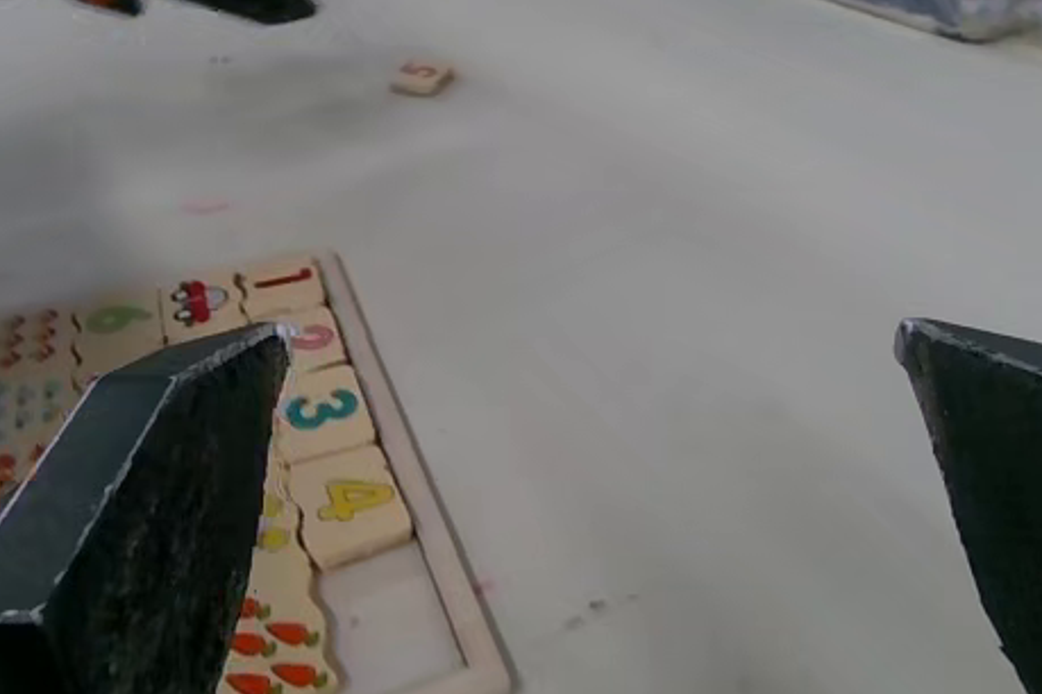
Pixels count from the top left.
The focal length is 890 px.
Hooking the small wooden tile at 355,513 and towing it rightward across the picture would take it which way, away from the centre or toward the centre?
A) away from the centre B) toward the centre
B) toward the centre
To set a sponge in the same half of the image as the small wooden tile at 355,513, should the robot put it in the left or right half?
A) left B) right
A) left
